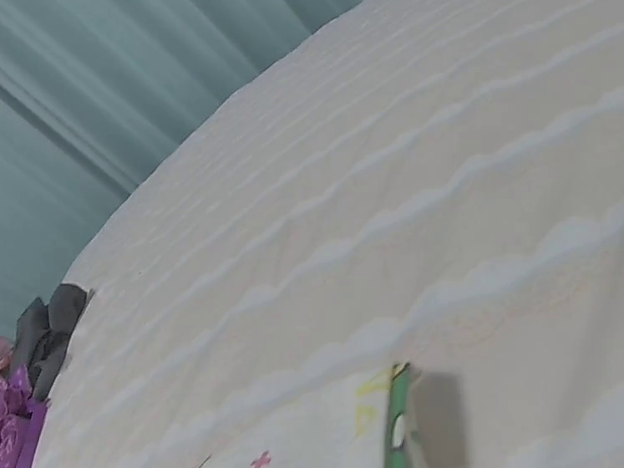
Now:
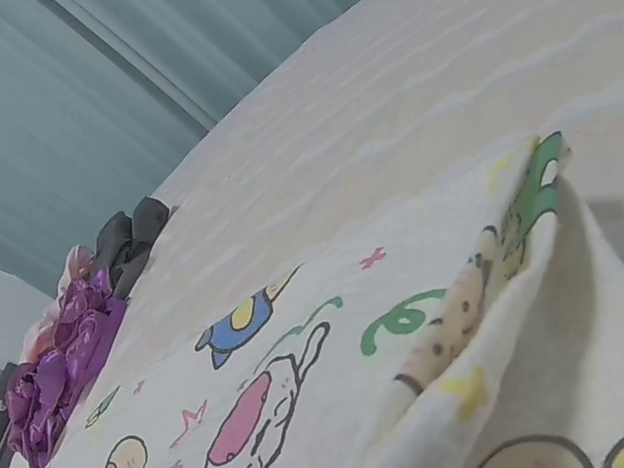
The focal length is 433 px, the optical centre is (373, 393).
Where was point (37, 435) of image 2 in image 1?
out of view
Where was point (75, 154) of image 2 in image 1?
out of view
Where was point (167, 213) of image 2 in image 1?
[84, 299]
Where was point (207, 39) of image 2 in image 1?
[124, 100]
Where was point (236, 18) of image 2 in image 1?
[153, 79]
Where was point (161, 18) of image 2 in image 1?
[78, 79]
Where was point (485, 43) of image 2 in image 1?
[370, 170]
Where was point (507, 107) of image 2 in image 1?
[380, 275]
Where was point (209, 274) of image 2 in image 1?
[118, 403]
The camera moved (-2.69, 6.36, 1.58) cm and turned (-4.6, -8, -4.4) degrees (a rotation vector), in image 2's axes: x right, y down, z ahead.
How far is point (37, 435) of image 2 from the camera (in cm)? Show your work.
Same point in image 1: out of view, so can't triangulate
Estimated depth ≈ 46.1 cm
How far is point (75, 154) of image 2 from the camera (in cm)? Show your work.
Same point in image 1: out of view, so can't triangulate
Estimated depth ≈ 143.8 cm
